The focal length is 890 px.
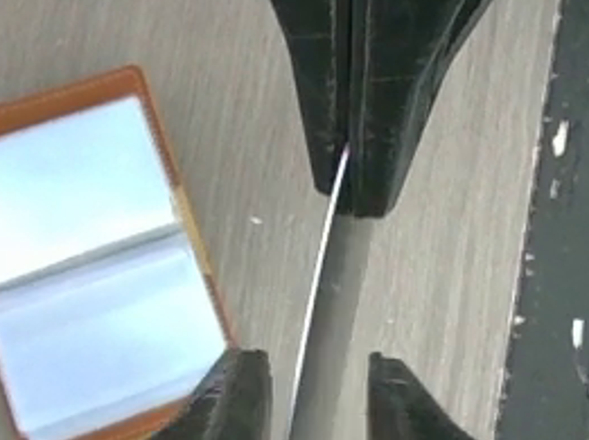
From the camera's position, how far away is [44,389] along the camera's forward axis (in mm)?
384

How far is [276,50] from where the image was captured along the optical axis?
425 millimetres

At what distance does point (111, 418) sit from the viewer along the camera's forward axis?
0.39 m

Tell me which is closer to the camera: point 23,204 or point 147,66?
point 23,204

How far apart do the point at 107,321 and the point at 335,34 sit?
0.956ft

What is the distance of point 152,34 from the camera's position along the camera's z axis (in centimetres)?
42.2

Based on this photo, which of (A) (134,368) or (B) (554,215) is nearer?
(A) (134,368)

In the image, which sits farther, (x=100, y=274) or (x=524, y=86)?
(x=524, y=86)

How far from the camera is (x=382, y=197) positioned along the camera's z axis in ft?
0.49

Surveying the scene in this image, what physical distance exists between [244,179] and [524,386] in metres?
0.16

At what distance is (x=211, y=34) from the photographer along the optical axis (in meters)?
0.42

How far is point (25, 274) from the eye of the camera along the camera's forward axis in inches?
15.40

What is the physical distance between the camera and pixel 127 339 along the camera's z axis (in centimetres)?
39.0

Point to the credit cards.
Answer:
[308, 314]

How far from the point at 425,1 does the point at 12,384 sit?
0.32m

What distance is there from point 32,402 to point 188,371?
0.07m

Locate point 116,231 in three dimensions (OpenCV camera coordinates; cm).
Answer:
(-7.8, 0.5, 39.5)

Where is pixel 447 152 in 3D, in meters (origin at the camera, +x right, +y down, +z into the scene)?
(0.074, -0.032, 0.425)
